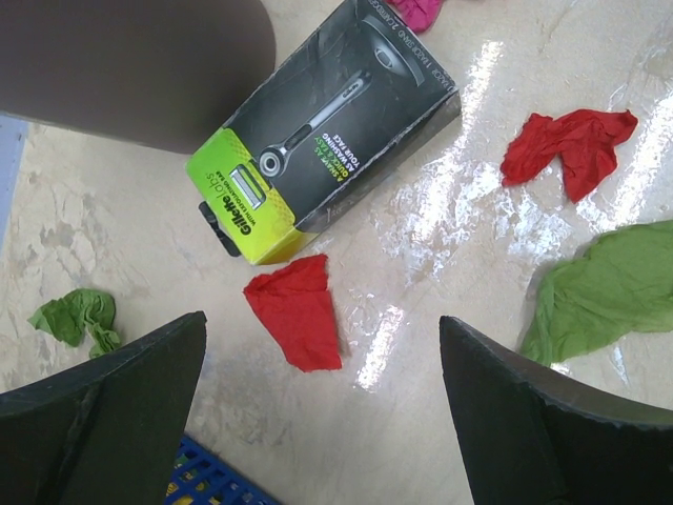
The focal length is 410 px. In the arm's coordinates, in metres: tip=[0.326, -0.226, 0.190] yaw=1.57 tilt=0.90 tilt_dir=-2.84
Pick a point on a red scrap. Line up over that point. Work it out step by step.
Red scrap: at (297, 311)
Where the gripper would land: (410, 288)
Offset right in the image: about -0.089 m
Offset up in the image: about -0.021 m
Image right, in the arm's axes = (cos(yaw), sin(yaw)) = (cos(1.57), sin(1.57)) = (0.001, 1.000)
Image up, in the arm's axes = (-sin(yaw), cos(yaw)) = (-1.000, 0.001)
Move = offset right * image right + offset up * image up = -0.089 * (0.001, 1.000) + (-0.021) * (-1.000, 0.001) = (0.021, -0.089) m
Goal = tip + move = (0.326, -0.226) + (0.021, -0.089) = (0.347, -0.315) m
Distance to move = sqrt(0.021^2 + (-0.089)^2) = 0.091 m
Lined up already (within 0.02 m)? 0.091 >= 0.02, so no
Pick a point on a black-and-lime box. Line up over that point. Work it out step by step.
Black-and-lime box: at (327, 130)
Where the gripper would land: (410, 288)
Offset right in the image: about -0.045 m
Offset up in the image: about 0.108 m
Image right, in the arm's axes = (cos(yaw), sin(yaw)) = (cos(1.57), sin(1.57)) = (0.001, 1.000)
Image up, in the arm's axes = (-sin(yaw), cos(yaw)) = (-1.000, 0.001)
Move = offset right * image right + offset up * image up = -0.045 * (0.001, 1.000) + 0.108 * (-1.000, 0.001) = (-0.108, -0.045) m
Goal = tip + move = (0.326, -0.226) + (-0.108, -0.045) = (0.218, -0.271) m
Distance to move = sqrt((-0.108)^2 + (-0.045)^2) = 0.117 m
Lined up already (within 0.02 m)? 0.117 >= 0.02, so no
